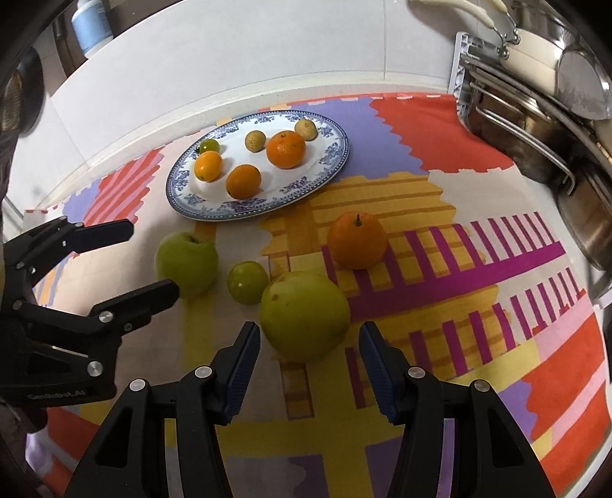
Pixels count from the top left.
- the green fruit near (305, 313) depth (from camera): 10.9 centimetres
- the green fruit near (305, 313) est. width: 4.5 centimetres
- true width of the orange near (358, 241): 4.0 centimetres
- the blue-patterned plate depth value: 21.7 centimetres
